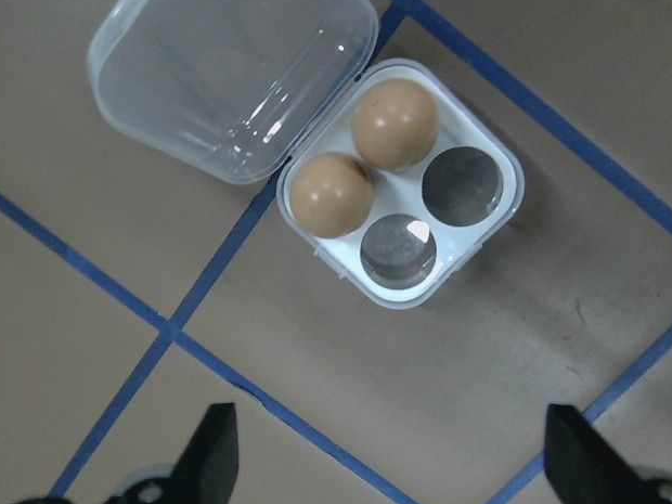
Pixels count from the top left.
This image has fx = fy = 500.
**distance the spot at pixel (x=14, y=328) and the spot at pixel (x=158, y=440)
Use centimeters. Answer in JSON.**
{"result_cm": 12.2}

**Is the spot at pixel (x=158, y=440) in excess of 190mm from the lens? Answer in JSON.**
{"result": true}

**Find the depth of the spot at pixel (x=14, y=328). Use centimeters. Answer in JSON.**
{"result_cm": 33.7}

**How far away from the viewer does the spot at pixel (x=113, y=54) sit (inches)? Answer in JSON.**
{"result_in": 11.3}

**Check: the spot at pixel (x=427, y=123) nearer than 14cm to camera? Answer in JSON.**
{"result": false}

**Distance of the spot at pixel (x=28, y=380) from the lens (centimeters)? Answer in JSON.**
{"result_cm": 34.6}

